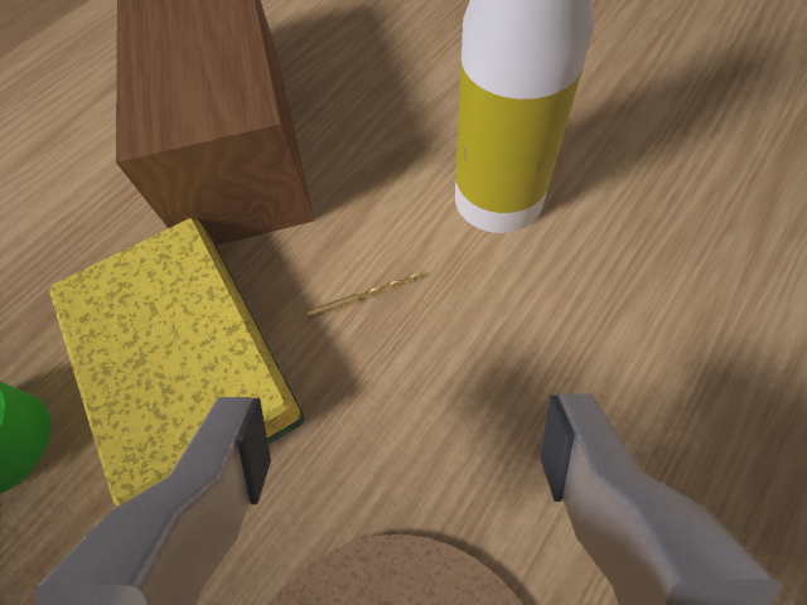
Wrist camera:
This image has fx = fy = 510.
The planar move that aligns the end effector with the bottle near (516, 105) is 38 mm right and 69 mm up.
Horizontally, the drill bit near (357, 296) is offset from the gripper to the left.
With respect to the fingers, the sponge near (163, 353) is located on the left.
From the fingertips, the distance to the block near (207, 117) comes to 143 mm.
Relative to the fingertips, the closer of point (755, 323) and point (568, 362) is point (568, 362).
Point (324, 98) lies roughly 216 mm from the fingertips.
